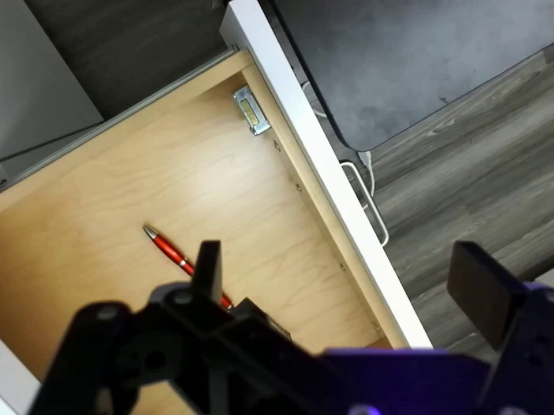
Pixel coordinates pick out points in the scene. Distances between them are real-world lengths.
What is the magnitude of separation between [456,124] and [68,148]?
3.998ft

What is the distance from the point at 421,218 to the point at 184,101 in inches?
46.31

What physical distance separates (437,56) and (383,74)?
0.05 meters

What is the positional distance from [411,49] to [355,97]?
5.8 centimetres

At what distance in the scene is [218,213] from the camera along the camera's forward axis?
0.45 meters

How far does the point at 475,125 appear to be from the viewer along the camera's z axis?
52.26 inches

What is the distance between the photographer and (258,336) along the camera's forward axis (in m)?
0.09

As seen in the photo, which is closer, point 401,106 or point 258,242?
point 401,106

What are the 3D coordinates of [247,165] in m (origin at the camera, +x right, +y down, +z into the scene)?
(-0.031, -0.043, 0.436)

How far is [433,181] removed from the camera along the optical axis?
4.431ft

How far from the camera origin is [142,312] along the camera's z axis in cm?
11.4

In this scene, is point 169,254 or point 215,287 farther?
point 169,254

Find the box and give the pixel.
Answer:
[251, 310]

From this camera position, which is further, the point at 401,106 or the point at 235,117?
the point at 235,117

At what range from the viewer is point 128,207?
0.43 metres

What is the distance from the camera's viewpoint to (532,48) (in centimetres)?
36.9

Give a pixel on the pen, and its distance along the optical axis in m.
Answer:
[169, 248], 0.439 m

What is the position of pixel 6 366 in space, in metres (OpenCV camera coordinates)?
(-0.203, 0.120, 0.308)

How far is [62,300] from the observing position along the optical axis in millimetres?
441
